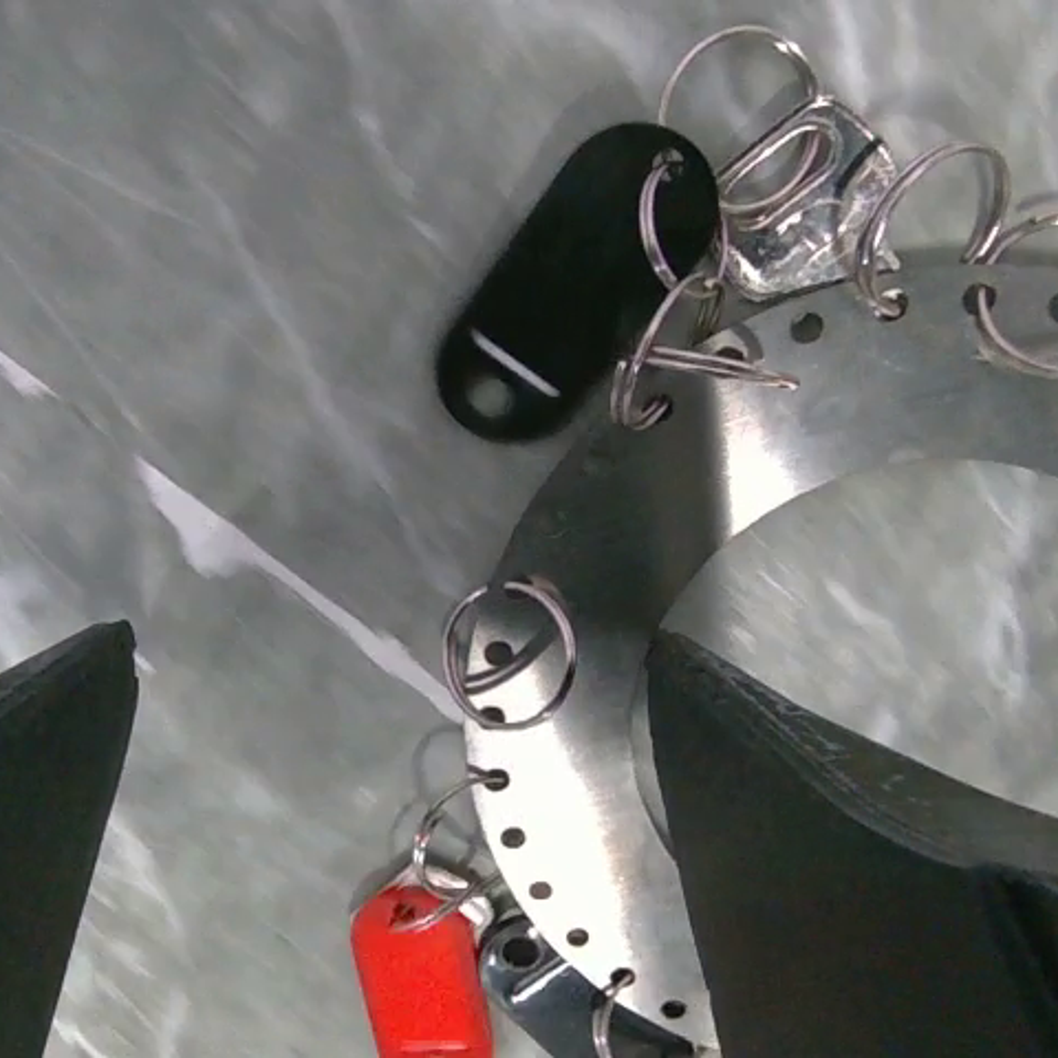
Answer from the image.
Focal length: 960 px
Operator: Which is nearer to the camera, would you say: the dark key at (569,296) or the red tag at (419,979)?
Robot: the dark key
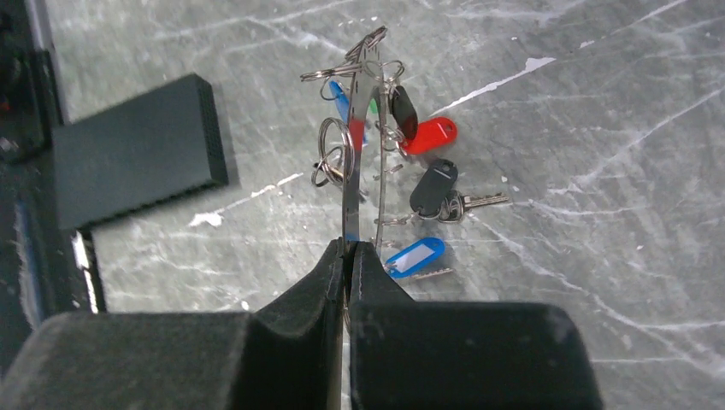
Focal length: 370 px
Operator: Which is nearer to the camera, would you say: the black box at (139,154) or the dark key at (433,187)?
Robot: the dark key
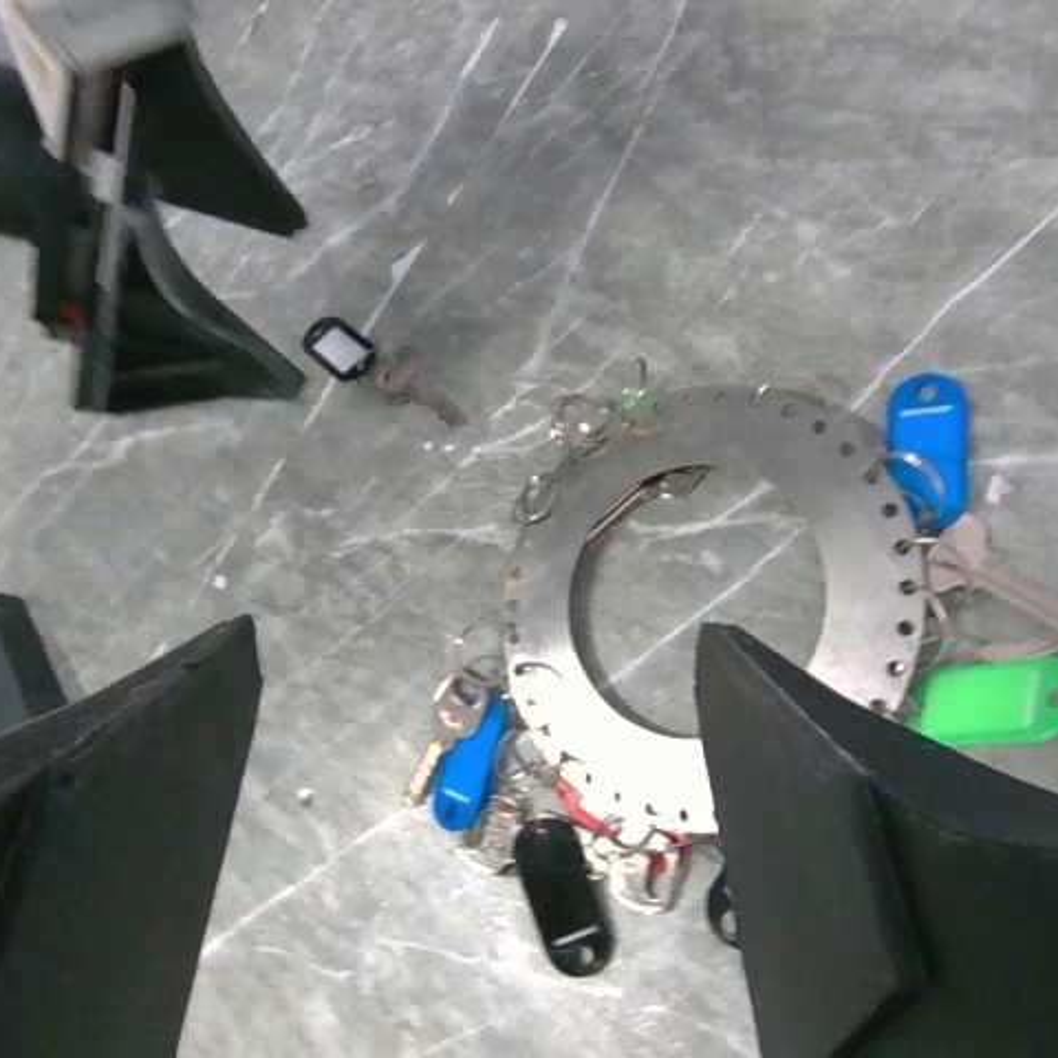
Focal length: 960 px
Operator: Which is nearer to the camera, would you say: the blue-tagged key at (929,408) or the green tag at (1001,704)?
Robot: the green tag
